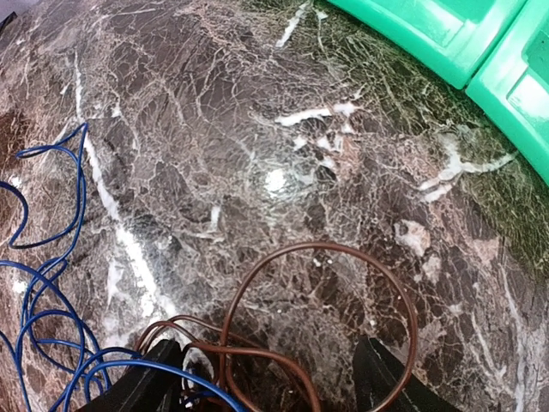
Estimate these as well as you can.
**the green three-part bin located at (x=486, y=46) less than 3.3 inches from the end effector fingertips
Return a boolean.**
False

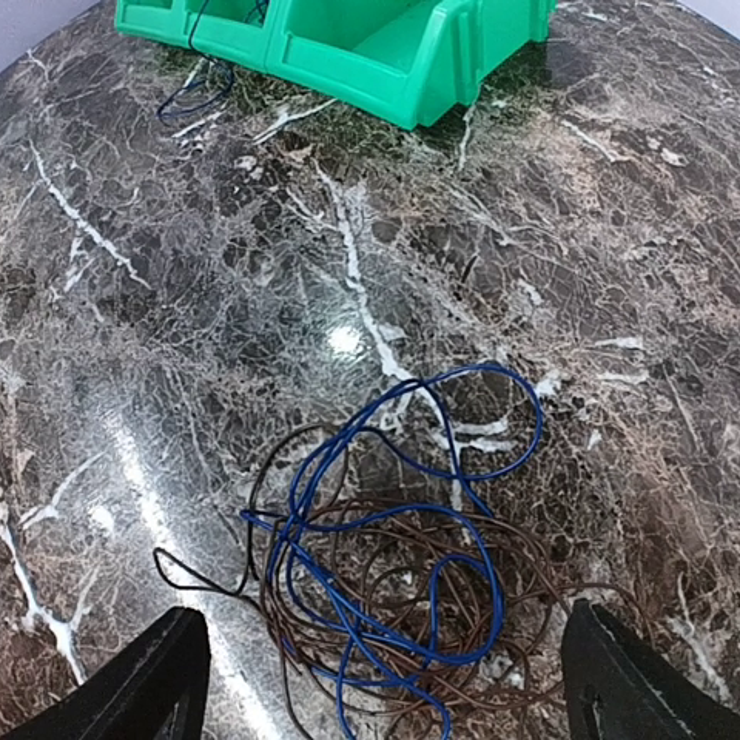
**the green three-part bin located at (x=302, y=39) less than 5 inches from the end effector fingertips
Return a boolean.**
False

